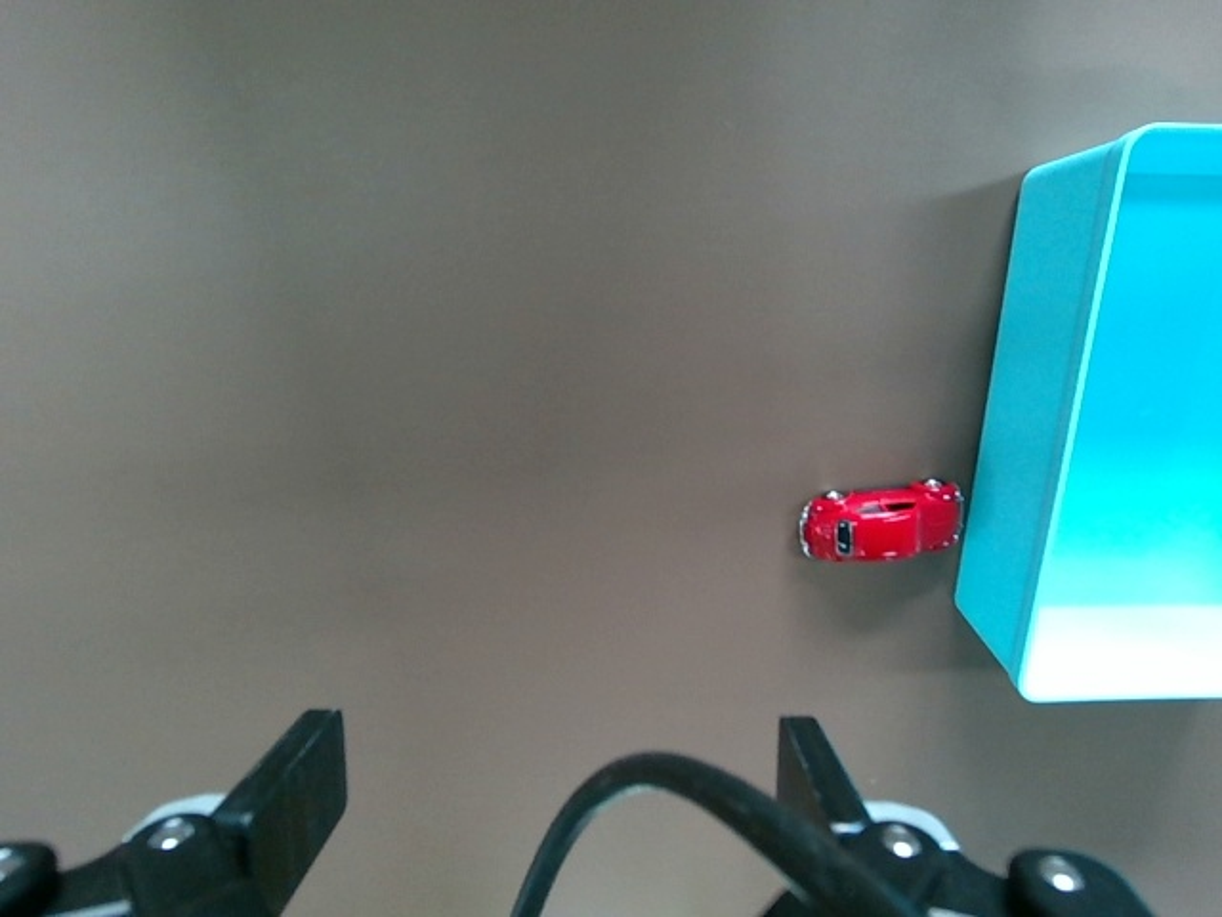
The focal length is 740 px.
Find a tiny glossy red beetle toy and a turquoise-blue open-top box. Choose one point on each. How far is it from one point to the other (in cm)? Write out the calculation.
Tiny glossy red beetle toy: at (879, 526), depth ≈ 38.5 cm
Turquoise-blue open-top box: at (1041, 430), depth ≈ 35.1 cm
Offset in the image plane ≈ 8.2 cm
Depth offset = 38.5 - 35.1 = 3.4 cm
Distance = √(offset in the image plane² + depth offset²) = √(8.2² + 3.4²) = 8.9 cm
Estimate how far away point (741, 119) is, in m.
0.369
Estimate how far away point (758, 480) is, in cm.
42.6
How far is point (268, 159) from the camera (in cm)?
36.2
